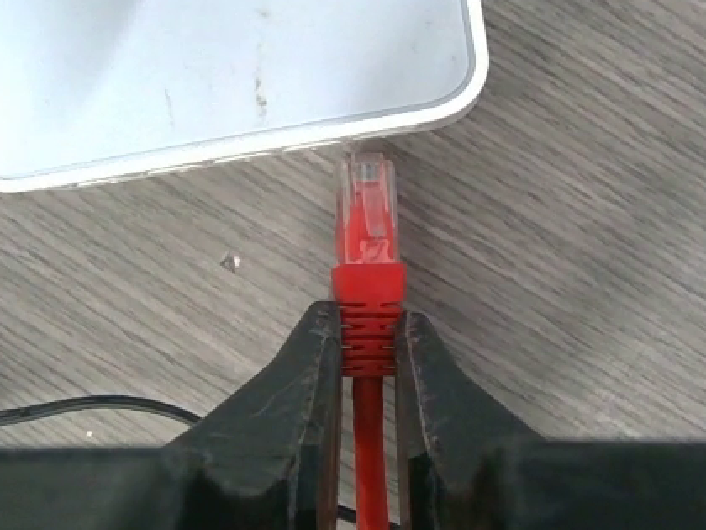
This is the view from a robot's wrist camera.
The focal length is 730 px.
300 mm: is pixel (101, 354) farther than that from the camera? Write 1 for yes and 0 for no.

0

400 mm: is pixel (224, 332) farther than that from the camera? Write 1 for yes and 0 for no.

0

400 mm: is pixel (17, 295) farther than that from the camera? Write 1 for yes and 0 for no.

0

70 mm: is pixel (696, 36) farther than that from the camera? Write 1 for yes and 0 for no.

1

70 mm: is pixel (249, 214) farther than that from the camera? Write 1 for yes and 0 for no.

1

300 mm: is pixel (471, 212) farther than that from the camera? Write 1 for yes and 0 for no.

0

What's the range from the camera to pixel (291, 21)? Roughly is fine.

Pixel (291, 21) sits about 128 mm away.

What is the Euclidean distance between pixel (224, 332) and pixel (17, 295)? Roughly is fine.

It's about 48 mm.

